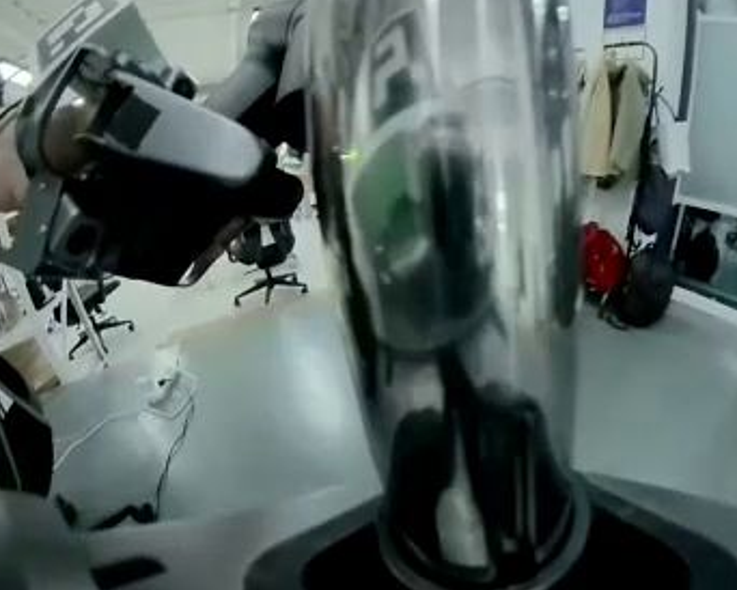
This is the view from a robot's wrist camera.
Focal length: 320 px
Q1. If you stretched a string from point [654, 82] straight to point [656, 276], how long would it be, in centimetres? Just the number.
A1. 107.8

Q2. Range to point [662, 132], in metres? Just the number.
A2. 1.076

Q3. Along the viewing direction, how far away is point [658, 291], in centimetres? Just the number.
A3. 124.7

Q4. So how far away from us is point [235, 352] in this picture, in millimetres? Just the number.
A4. 1871

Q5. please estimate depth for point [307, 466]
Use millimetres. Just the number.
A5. 1029

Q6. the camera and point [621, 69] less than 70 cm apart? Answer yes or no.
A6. No.

